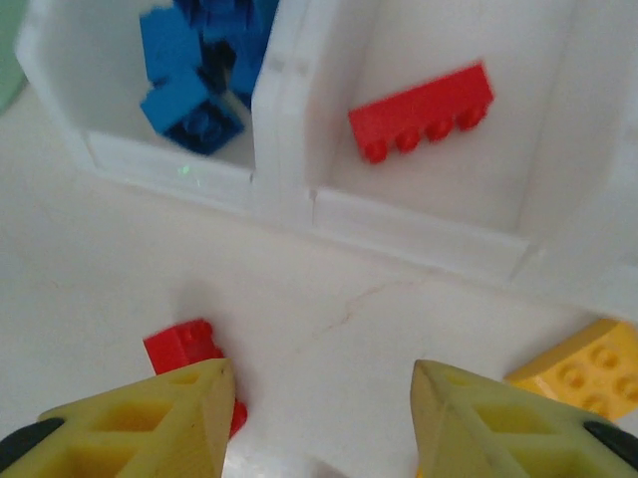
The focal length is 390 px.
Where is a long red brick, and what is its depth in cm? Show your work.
Position in the image: (421, 112)
Opposite edges: (355, 141), (492, 88)
Apparent span = sqrt((492 - 355)^2 + (141 - 88)^2) = 147 px
Actual span: about 6.5 cm
Depth = focal length * actual span / apparent span = 390 * 6.5 / 147 = 17.2 cm
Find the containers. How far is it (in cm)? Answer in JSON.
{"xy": [281, 130], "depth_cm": 14.9}
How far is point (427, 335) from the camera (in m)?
0.202
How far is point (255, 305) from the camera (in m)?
0.219
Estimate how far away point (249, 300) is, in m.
0.220
